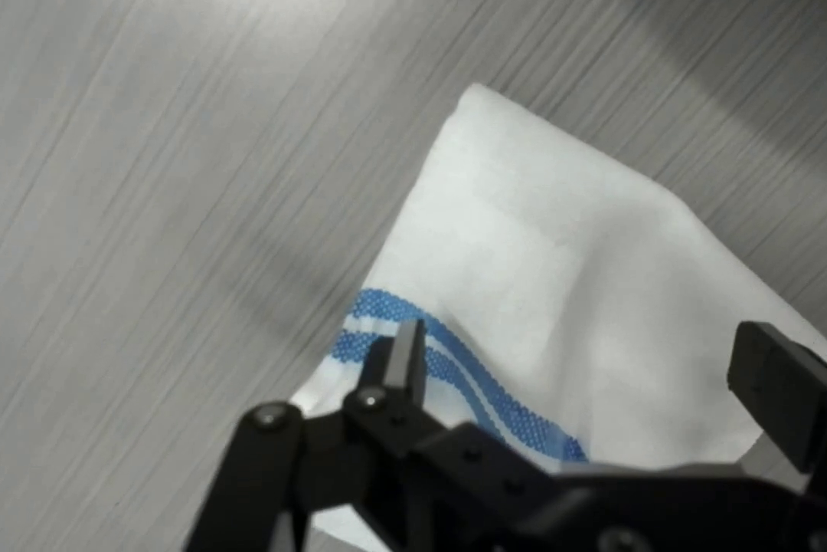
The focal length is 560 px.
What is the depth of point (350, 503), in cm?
11.5
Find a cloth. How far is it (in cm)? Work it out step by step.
Pixel: (580, 294)
Edges: (384, 244), (749, 447)
Span in pixels = sqrt((749 - 384)**2 + (447 - 244)**2) = 418 px
True span ~ 14.5 cm
Depth = focal length * true span / span in pixels = 560 * 14.5 / 418 = 19.4 cm
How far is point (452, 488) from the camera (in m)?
0.09
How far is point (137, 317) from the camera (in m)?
0.20
